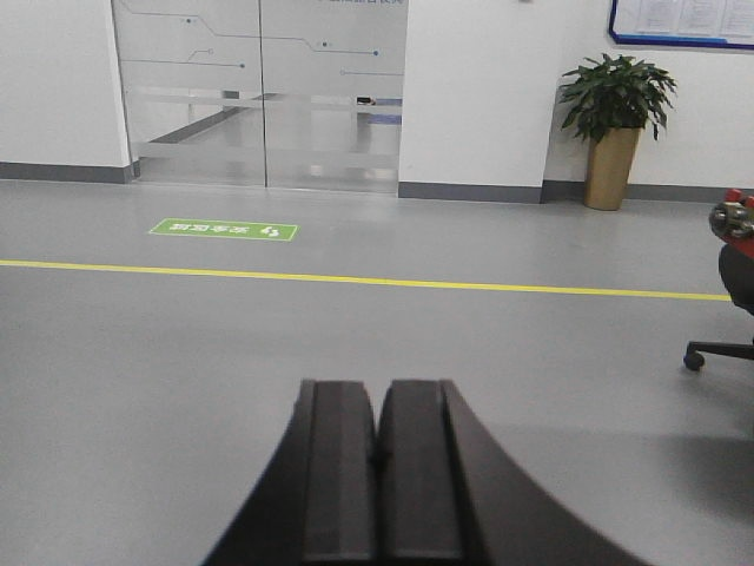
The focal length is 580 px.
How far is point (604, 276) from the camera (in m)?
2.740
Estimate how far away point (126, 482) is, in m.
1.388
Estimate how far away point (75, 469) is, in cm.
141.9
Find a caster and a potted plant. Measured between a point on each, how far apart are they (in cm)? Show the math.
Caster: at (692, 360), depth ~ 197.2 cm
Potted plant: at (616, 94), depth ~ 350.8 cm
Difference across the image ~ 139.0 cm
Depth difference = 350.8 - 197.2 = 153.6 cm
Straight-line distance = sqrt(difference across the image**2 + depth difference**2) = sqrt(139.0**2 + 153.6**2) = 207.2 cm
